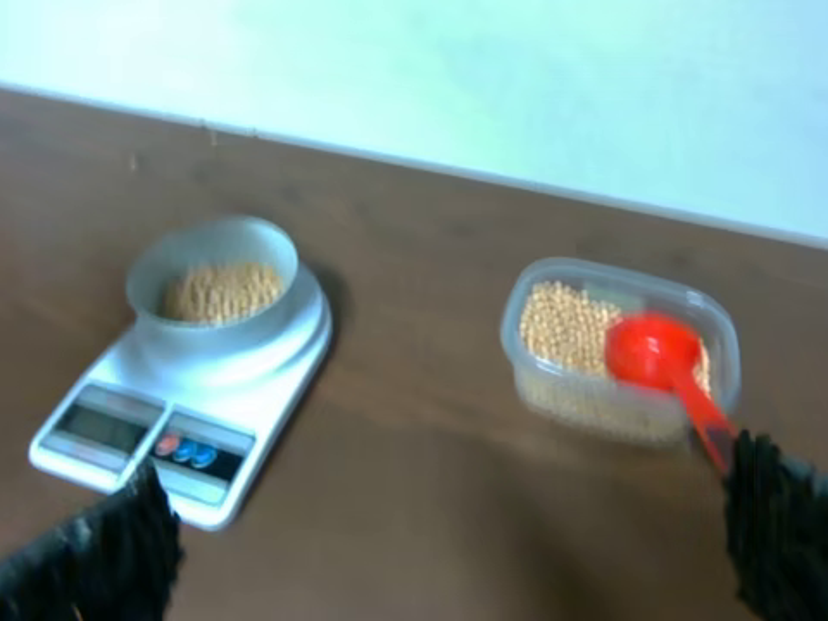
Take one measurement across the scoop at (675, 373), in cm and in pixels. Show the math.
Physical span ≈ 10.0 cm
Edge pixels: (618, 322), (726, 419)
Apparent span = sqrt((726 - 618)^2 + (419 - 322)^2) = 145 px
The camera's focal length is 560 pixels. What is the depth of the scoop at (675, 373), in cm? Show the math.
Distance from the camera = focal length * physical span / apparent span = 560 * 10.0 / 145 = 38.6 cm
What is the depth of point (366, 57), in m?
0.597
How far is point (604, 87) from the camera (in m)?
0.549
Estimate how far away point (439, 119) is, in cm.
62.3
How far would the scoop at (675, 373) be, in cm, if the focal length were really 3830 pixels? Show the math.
Distance from the camera = focal length * physical span / apparent span = 3830 * 10.0 / 145 = 264.1 cm
